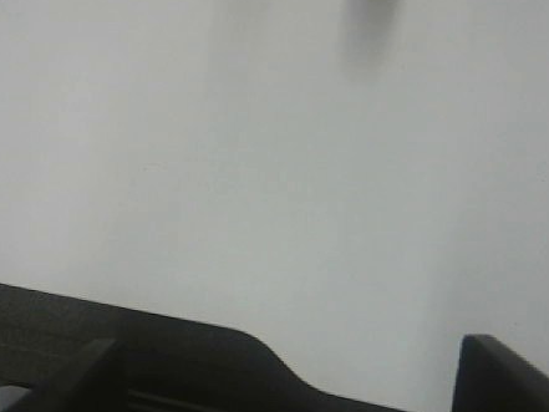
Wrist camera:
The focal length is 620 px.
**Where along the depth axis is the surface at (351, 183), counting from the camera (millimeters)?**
379 millimeters

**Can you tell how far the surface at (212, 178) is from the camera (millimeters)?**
398 millimeters

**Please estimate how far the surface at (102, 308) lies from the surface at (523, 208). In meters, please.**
0.265 meters

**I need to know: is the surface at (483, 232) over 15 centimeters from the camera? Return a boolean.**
true

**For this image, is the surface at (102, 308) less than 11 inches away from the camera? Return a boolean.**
false

